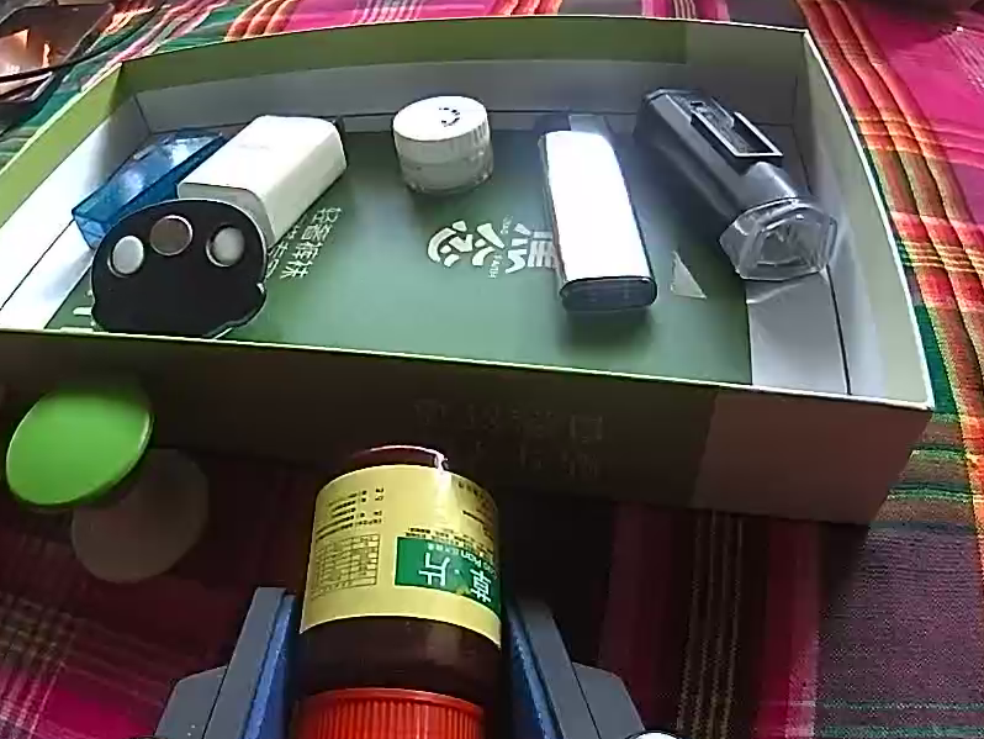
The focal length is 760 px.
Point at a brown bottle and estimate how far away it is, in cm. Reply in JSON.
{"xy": [397, 670], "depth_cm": 9.9}
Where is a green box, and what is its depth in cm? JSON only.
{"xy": [767, 397], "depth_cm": 10.5}
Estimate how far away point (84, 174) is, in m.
0.245
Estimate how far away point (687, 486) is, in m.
0.127
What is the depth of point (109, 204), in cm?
21.5
